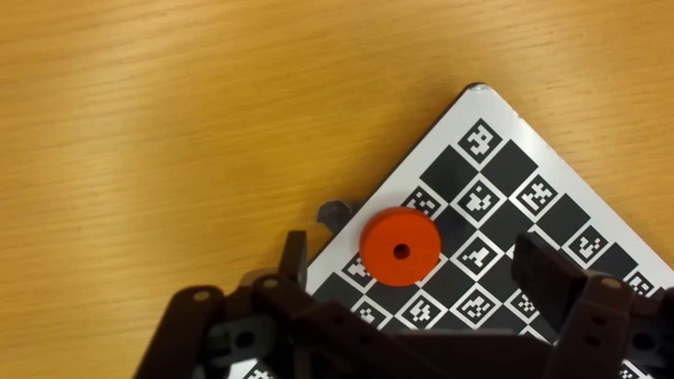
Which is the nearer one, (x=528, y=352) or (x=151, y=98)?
(x=528, y=352)

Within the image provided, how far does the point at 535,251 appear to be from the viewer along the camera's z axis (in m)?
0.142

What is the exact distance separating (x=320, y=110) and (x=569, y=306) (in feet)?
0.427

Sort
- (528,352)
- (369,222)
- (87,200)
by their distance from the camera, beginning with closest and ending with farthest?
1. (528,352)
2. (369,222)
3. (87,200)

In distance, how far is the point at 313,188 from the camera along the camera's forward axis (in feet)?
0.647

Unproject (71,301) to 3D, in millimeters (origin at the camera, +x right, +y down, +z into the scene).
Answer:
(-144, 59, 208)

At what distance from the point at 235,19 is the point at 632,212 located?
22.3 centimetres

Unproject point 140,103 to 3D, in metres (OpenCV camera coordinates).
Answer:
(-0.096, -0.043, 0.187)

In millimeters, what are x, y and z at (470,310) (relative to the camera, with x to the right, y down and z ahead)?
(67, 60, 197)

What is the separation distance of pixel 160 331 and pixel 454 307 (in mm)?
146

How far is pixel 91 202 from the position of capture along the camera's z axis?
0.197 m

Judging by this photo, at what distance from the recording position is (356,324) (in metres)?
0.090

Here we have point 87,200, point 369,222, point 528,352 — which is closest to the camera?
point 528,352

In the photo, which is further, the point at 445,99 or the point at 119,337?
the point at 119,337

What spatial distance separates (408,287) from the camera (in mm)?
191

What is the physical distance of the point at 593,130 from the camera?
7.61 inches

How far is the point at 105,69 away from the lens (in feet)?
0.600

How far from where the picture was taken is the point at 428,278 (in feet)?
0.623

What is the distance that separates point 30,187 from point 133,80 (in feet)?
0.254

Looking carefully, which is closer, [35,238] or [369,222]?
[369,222]

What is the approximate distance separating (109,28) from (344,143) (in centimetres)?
12.1

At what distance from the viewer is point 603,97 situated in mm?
190

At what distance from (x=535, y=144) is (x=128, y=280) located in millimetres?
215
